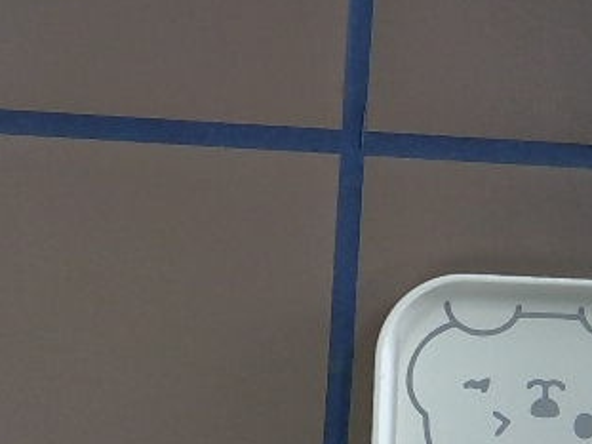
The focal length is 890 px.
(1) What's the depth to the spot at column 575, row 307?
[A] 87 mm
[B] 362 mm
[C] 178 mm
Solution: [B]
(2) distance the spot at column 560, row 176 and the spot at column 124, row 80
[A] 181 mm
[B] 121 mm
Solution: [A]
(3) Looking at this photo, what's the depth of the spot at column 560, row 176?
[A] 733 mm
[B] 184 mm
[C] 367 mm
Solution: [C]
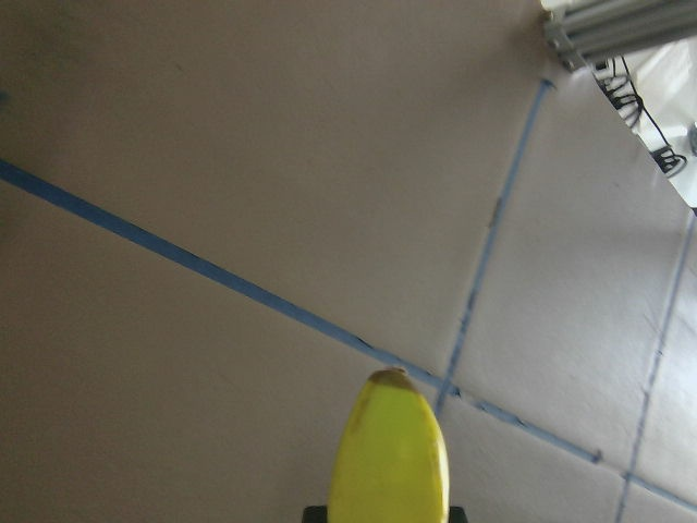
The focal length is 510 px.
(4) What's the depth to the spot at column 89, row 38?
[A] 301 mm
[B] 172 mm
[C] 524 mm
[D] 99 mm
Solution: [A]
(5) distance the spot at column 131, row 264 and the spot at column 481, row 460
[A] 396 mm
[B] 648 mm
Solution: [A]
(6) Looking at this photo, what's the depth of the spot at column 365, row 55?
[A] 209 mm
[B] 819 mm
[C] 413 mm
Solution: [C]
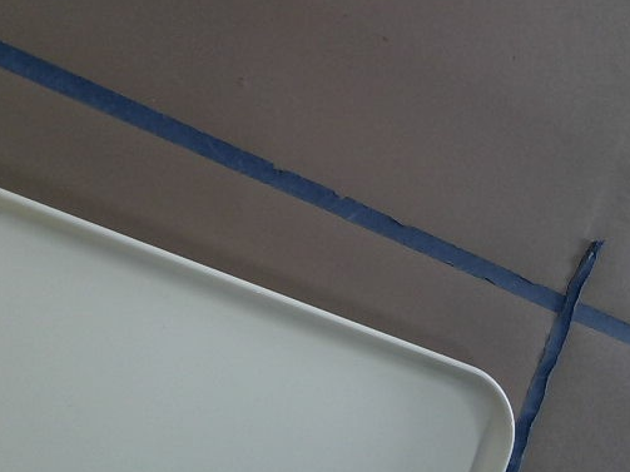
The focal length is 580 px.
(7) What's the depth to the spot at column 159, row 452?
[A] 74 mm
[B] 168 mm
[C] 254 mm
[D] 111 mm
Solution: [C]
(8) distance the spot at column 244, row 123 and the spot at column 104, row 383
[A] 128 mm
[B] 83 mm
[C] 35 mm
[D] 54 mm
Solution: [A]
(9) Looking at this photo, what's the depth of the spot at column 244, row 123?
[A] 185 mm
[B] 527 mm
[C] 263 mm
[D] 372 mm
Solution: [C]
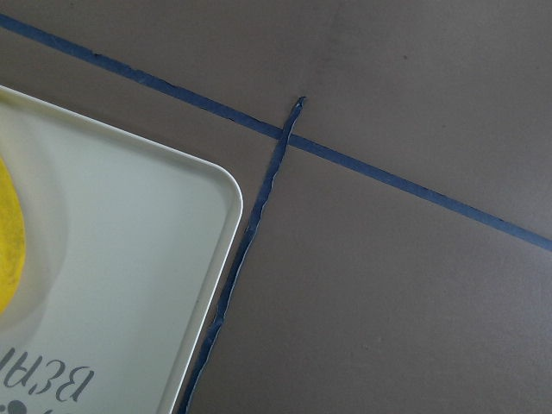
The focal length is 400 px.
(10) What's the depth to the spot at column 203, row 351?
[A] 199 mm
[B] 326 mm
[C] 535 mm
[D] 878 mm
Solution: [B]
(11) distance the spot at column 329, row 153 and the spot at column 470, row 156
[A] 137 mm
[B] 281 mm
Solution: [A]
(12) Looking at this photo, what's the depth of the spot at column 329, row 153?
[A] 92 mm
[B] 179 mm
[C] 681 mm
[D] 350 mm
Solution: [D]
